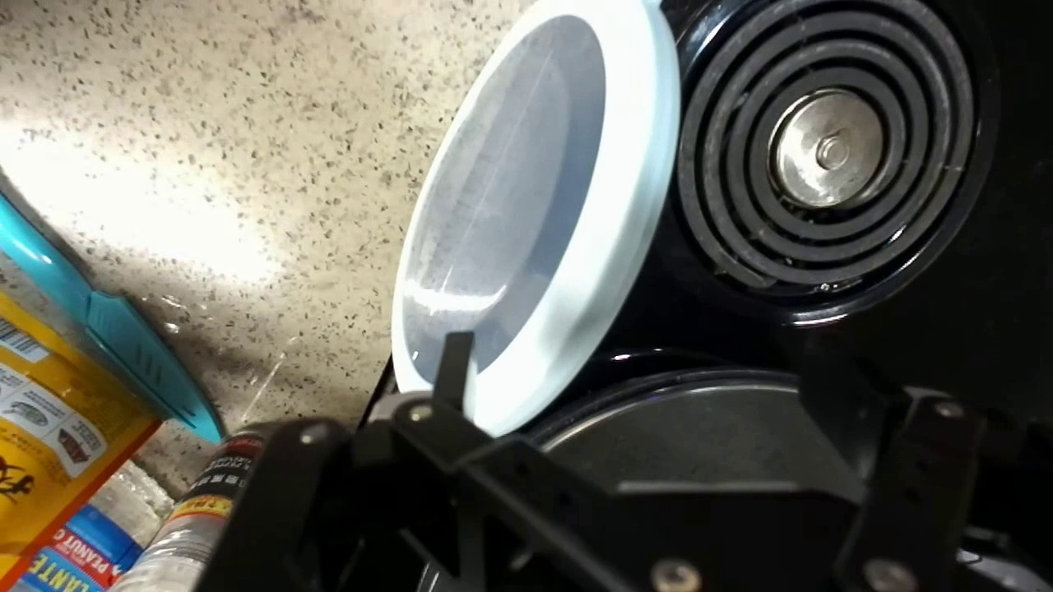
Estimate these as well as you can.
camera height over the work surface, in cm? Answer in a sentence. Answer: It's 33.6 cm up.
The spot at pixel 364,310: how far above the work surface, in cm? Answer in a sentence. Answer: Its height is 0.0 cm.
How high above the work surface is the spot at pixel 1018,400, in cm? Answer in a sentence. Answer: Its height is 2.7 cm.
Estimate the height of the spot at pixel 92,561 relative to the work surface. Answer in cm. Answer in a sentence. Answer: It's 6.6 cm up.
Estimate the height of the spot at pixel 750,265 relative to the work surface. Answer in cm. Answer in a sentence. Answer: It's 5.3 cm up.
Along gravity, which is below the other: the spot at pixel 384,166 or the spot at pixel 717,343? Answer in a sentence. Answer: The spot at pixel 384,166 is lower.
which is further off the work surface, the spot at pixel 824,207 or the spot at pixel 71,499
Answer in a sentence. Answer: The spot at pixel 71,499 is higher.
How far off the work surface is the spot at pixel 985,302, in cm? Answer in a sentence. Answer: Its height is 3.2 cm.
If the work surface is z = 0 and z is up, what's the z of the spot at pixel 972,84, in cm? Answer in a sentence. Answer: It's 5.1 cm up.
